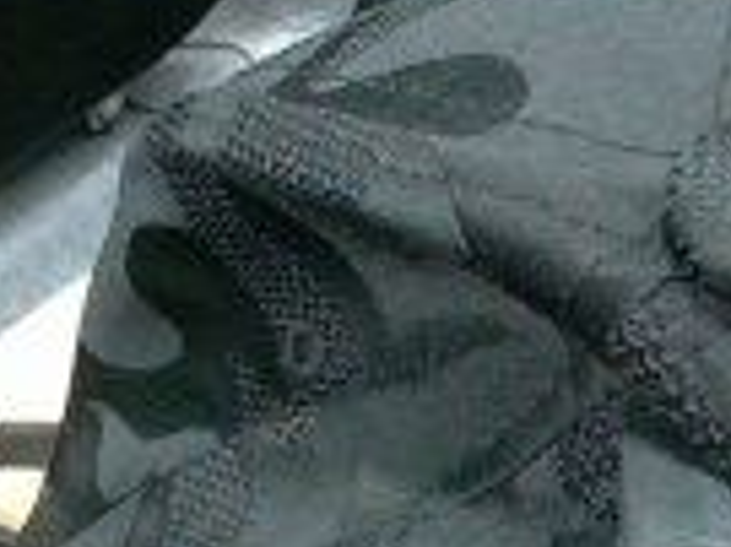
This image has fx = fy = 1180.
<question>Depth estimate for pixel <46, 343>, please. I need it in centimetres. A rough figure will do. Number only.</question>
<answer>67</answer>
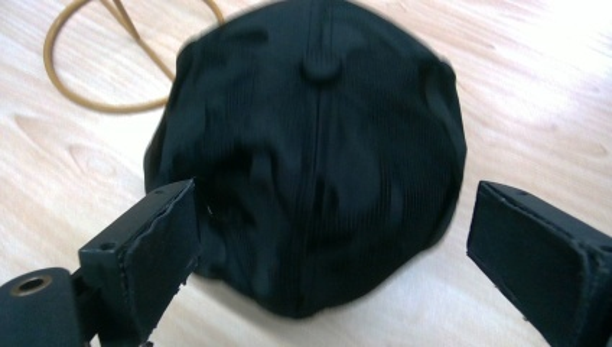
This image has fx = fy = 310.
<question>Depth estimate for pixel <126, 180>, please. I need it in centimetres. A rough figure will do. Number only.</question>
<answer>23</answer>
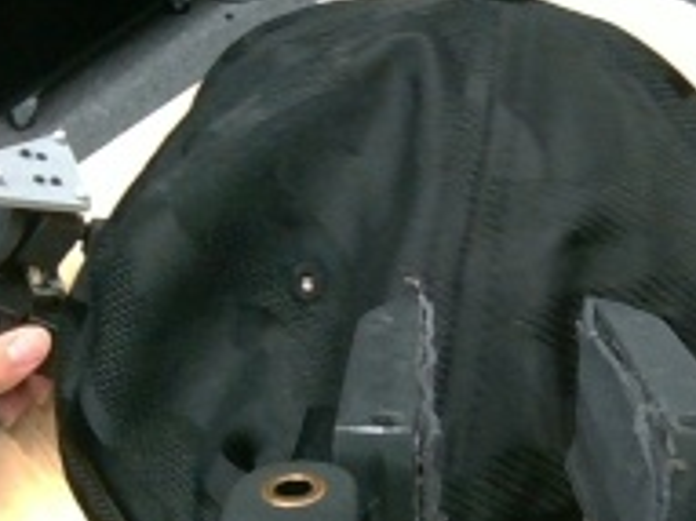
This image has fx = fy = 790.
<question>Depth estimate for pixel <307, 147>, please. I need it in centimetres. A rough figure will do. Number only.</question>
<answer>15</answer>
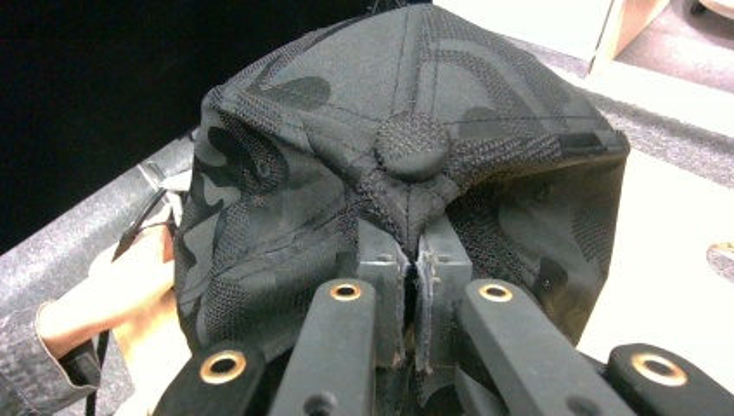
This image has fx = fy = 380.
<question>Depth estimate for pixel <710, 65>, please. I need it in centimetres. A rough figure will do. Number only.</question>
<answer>134</answer>
